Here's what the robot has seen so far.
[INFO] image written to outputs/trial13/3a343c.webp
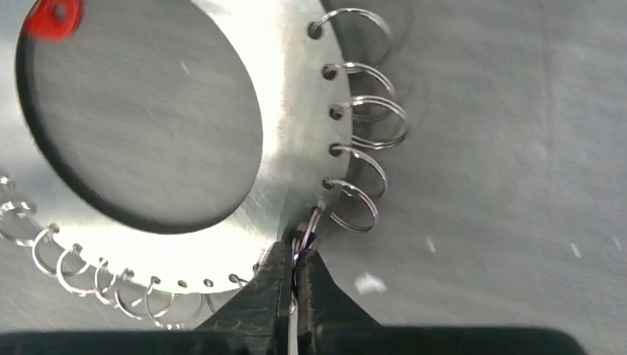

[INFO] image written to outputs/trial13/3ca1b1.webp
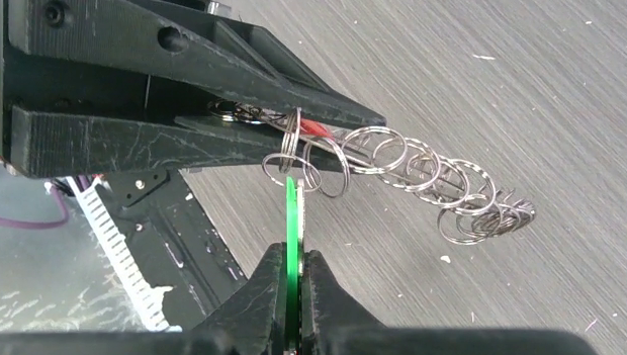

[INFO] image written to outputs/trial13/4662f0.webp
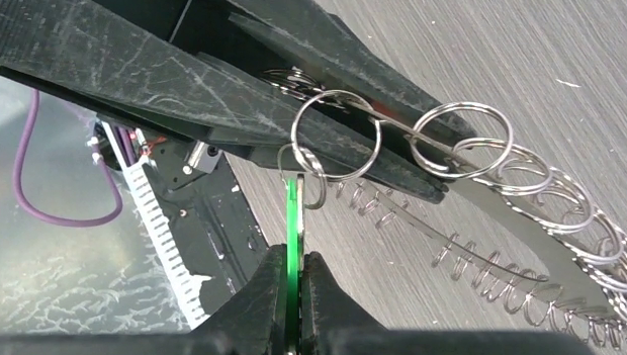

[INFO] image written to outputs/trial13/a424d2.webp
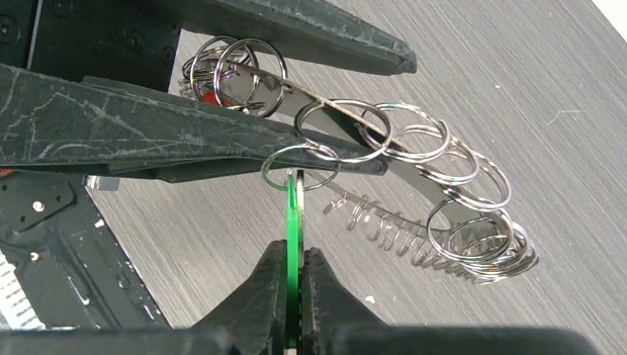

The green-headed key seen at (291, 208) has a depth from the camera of 5 inches.
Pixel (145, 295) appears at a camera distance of 18 inches.
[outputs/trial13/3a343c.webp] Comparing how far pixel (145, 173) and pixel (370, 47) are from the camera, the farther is pixel (145, 173).
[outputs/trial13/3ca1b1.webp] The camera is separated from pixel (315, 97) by 6 inches.
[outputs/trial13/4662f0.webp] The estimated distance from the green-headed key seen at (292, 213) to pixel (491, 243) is 16 inches.
